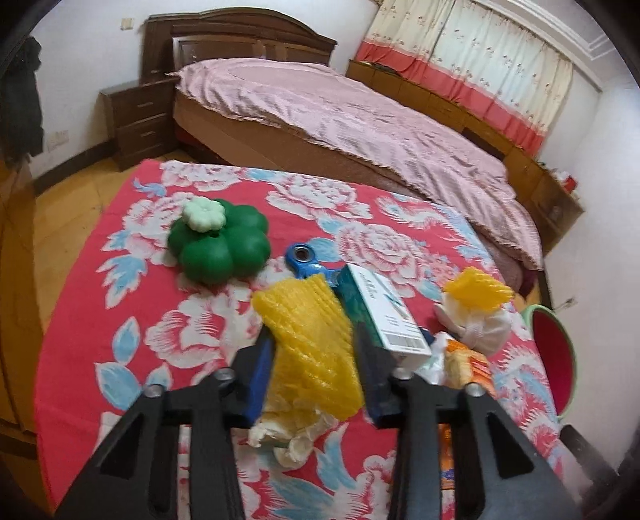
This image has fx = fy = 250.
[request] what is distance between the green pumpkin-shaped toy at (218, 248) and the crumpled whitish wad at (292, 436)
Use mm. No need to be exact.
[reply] 143 mm
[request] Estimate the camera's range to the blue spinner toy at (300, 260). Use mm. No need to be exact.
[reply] 223 mm
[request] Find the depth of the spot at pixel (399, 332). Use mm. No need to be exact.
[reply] 155 mm
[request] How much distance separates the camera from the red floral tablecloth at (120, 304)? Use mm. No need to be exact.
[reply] 151 mm
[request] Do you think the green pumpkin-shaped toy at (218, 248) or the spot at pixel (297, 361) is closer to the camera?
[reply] the spot at pixel (297, 361)
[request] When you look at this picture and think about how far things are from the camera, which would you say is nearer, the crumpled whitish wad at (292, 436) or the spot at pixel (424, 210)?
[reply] the crumpled whitish wad at (292, 436)
